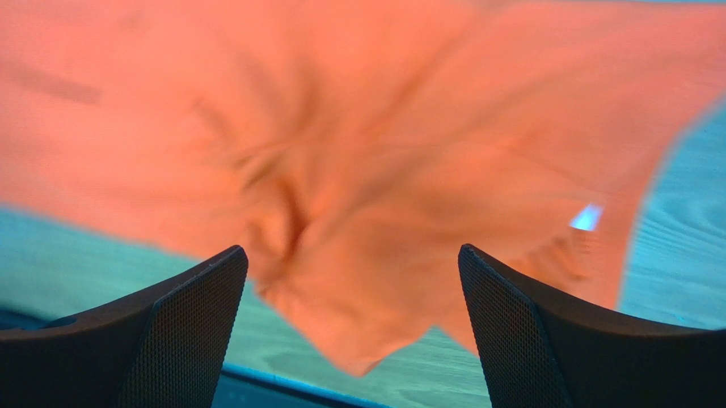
(1) How far laterally do the gripper fingers have to travel to be aligned with the orange cloth at [349, 135] (mm)? Tell me briefly.
Solution: 4 millimetres to the left.
(2) Along the gripper's pointing direction, would the orange cloth at [349, 135] lie beyond a 50 millimetres advance?
Solution: yep
